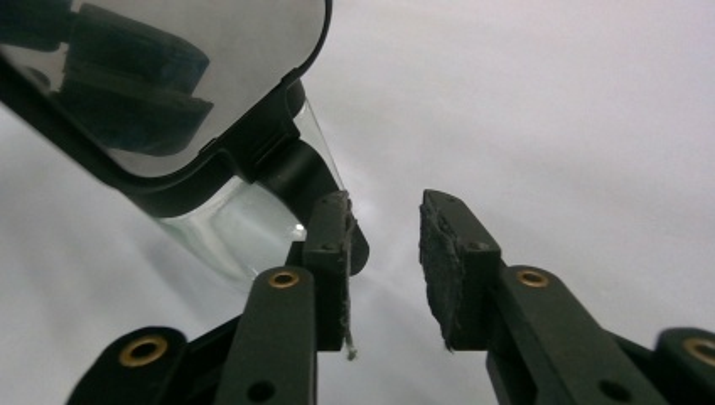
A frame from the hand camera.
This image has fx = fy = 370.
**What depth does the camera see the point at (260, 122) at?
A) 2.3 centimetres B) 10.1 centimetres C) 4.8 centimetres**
B

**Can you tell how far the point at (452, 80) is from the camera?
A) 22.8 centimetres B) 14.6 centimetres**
A

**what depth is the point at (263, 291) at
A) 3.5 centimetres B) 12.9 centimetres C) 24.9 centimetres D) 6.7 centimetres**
D

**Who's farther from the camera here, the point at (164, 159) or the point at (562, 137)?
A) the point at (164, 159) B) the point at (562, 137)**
B

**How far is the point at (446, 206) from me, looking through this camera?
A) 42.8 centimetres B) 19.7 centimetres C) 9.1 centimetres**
C

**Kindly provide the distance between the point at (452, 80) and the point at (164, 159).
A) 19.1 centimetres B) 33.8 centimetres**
A

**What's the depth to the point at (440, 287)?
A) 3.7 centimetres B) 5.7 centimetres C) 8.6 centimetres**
C

